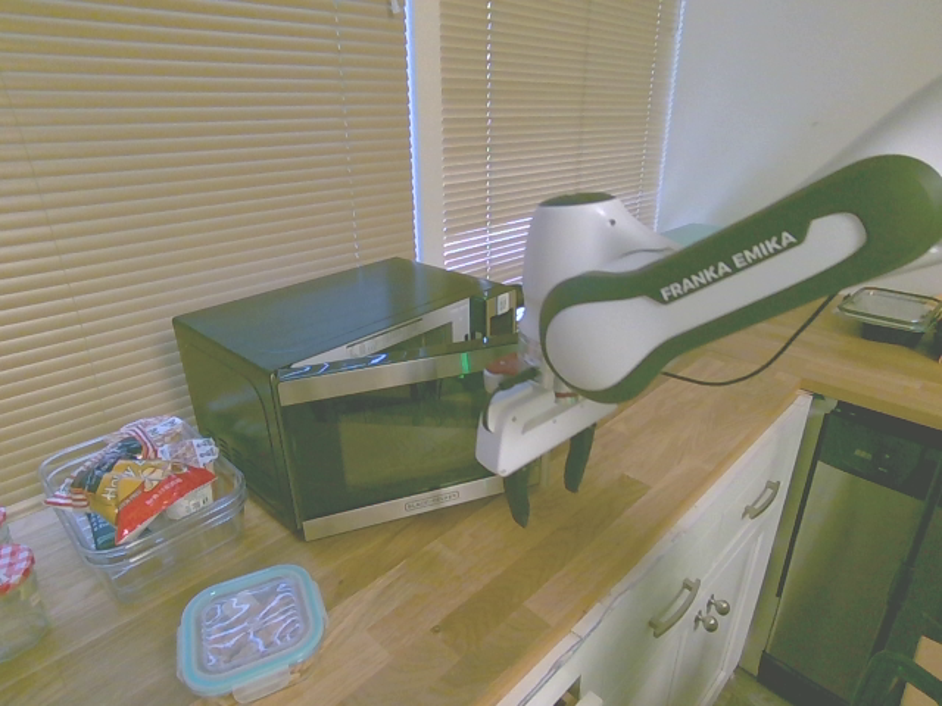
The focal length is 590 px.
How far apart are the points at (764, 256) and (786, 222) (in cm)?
2.2
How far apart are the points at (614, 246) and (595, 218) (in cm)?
2.9
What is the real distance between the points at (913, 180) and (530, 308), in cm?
30.3
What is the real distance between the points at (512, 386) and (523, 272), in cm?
10.6
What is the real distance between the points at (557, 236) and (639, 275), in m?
0.129
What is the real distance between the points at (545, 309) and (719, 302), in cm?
12.4
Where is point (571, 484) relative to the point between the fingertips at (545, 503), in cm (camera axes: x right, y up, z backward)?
3.3, 1.8, -1.8
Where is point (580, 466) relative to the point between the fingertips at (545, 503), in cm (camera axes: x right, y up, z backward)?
4.1, 4.2, -0.2
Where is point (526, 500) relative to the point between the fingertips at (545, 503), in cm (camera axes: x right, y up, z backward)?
-2.7, 1.6, 5.1
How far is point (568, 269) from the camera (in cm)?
50.9
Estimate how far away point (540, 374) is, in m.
0.559
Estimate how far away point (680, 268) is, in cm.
37.0
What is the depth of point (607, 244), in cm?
49.9
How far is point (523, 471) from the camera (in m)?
0.600
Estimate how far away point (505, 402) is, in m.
0.544
